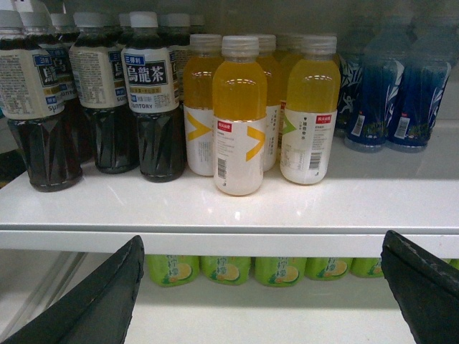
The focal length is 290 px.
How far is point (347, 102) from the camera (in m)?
0.54
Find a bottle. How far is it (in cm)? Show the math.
Pixel: (310, 118)
Opposite edges: (301, 184), (320, 36)
Apparent size = √((320 − 301)² + (184 − 36)²) = 149 px
Actual size ≈ 18.5 cm
Distance = focal length × actual size ÷ apparent size = 290 × 18.5 ÷ 149 = 36.0 cm
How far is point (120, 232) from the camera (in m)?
0.33
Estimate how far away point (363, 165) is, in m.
0.47
